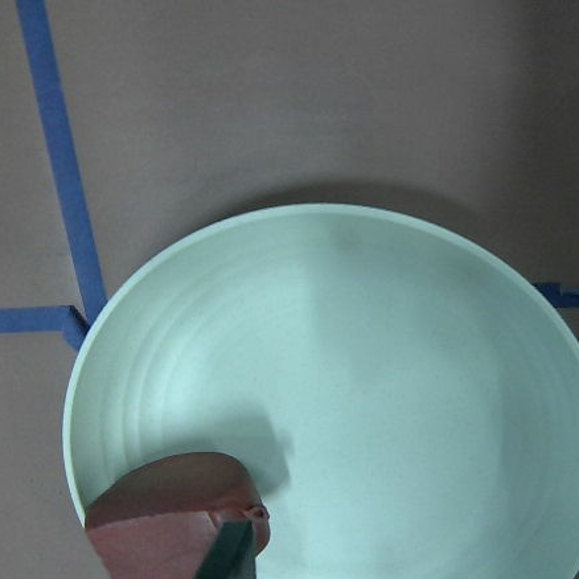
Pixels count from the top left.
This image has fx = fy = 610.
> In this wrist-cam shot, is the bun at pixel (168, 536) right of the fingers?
No
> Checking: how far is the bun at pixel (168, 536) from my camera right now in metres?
0.214 m
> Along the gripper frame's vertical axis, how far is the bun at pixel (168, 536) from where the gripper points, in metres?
Down by 0.024 m
